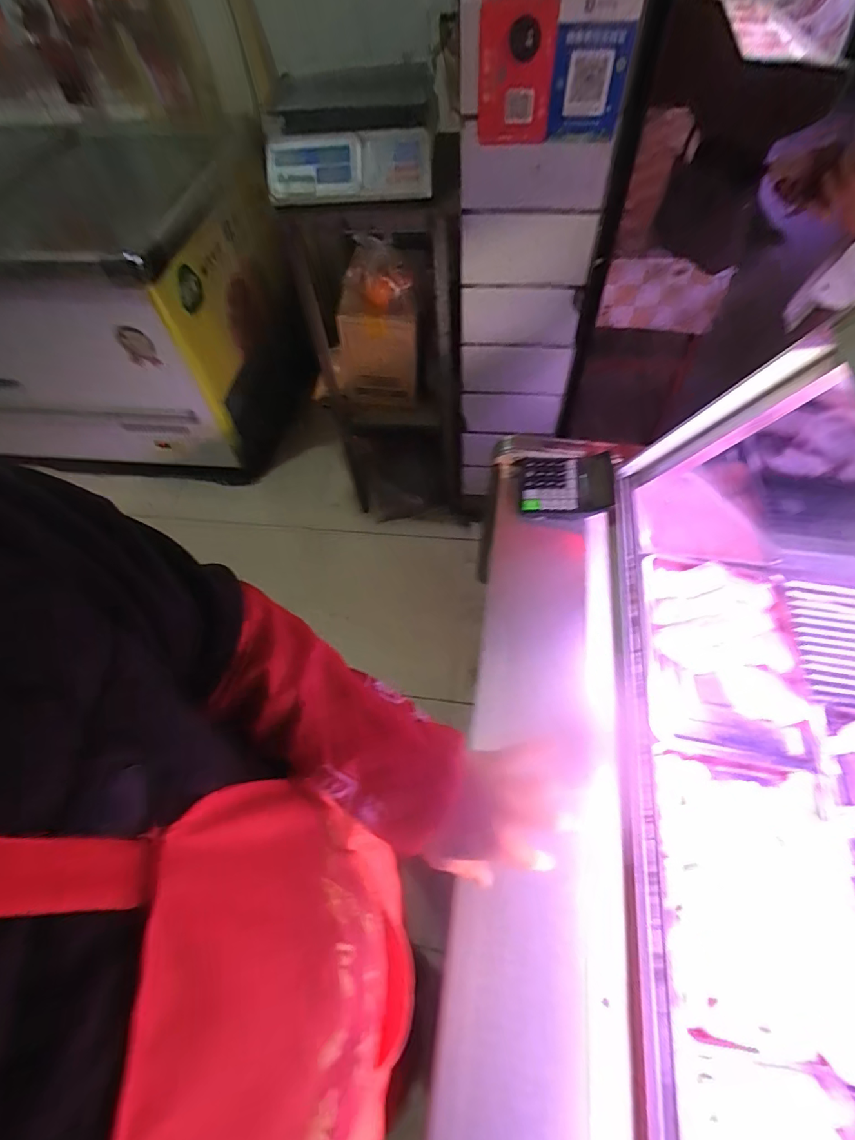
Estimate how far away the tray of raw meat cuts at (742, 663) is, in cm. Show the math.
Endpoints: (727, 566), (727, 752)
Real span ≈ 35.4 cm
Span in pixels = 752 - 566 = 186 px
Focal length ≈ 480 px
Depth = focal length * real span / span in pixels = 480 * 35.4 / 186 = 91.4 cm
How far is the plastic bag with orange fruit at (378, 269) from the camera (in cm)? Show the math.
Endpoints: (377, 234), (377, 315)
Real span ≈ 20.2 cm
Span in pixels = 315 - 234 = 81 px
Depth = focal length * real span / span in pixels = 480 * 20.2 / 81 = 119.7 cm
